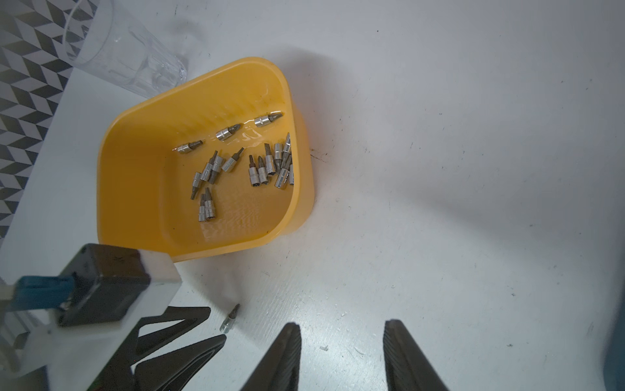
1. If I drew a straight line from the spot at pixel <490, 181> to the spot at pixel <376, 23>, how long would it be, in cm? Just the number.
19.3
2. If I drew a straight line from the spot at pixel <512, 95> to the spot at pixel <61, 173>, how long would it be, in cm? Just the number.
63.5
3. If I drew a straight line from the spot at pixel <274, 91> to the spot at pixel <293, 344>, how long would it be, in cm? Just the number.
22.2
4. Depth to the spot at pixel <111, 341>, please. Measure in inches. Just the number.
5.0
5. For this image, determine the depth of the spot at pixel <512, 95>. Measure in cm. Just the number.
19.7
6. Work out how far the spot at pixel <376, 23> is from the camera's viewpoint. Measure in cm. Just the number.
24.0
